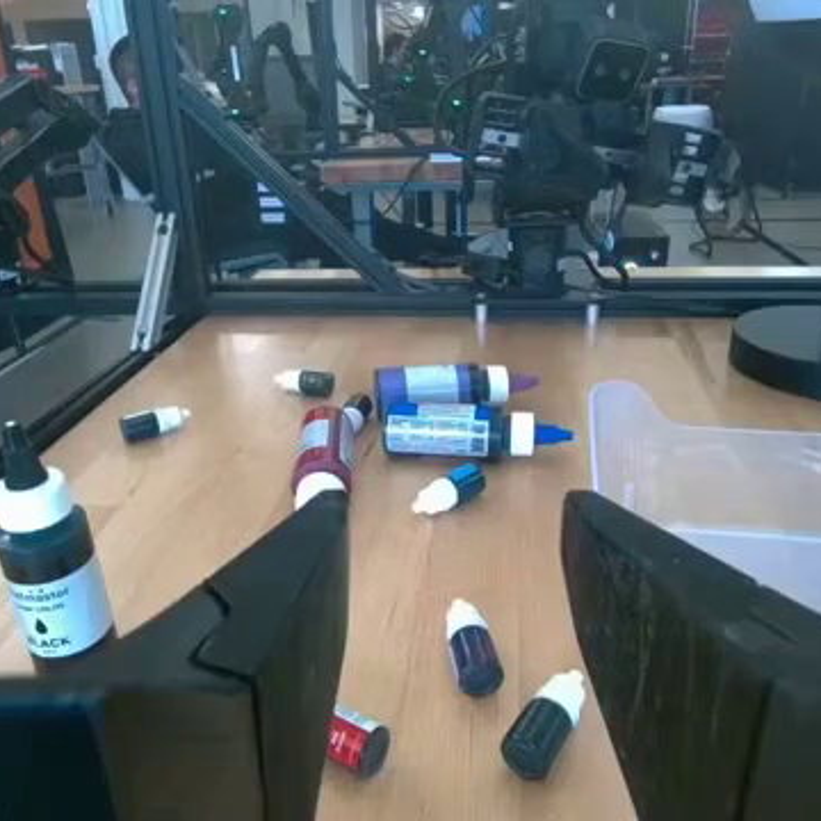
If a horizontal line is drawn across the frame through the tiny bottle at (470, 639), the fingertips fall above it.
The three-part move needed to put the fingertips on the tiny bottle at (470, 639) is 0.02 m right, 0.14 m down and 0.16 m forward.
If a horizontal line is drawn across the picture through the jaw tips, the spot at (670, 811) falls below it.
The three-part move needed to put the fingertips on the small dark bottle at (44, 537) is 0.14 m left, 0.09 m down and 0.15 m forward.
